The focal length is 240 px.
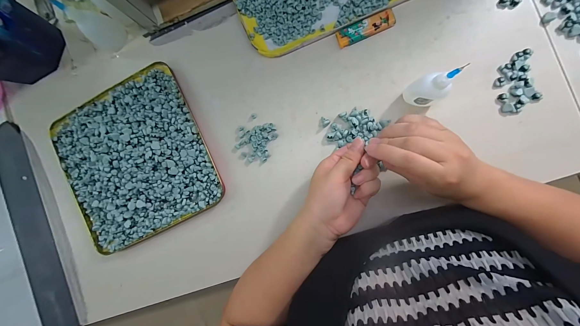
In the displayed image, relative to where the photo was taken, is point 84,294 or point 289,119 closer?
point 289,119

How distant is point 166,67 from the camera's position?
0.382 m

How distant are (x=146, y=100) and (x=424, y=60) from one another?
41.1 cm

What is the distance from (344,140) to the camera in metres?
0.344

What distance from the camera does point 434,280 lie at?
0.734ft

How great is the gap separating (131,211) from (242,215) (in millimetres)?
171

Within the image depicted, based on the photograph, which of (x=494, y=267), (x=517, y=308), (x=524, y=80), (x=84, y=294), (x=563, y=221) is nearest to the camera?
(x=517, y=308)

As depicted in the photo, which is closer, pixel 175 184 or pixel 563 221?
pixel 563 221

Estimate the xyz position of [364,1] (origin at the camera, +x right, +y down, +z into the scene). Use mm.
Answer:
(103, -224, 337)

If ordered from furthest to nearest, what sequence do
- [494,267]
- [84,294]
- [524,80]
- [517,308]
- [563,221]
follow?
[84,294], [524,80], [563,221], [494,267], [517,308]

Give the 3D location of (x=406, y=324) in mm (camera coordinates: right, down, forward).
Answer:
(98, 136, 206)

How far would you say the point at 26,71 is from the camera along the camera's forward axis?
0.423 metres

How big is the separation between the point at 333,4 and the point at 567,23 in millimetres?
294

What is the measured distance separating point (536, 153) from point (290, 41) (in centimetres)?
36.3

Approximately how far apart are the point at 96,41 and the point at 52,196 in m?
0.280

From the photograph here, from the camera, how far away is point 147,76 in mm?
383

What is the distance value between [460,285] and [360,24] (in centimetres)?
32.8

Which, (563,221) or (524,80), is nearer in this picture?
(563,221)

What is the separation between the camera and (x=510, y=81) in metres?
0.317

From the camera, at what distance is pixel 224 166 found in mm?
373

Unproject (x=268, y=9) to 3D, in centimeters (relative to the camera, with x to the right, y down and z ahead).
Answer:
(-3.1, -21.7, 34.4)

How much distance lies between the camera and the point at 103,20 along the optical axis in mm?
379

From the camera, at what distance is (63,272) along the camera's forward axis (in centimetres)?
43.6
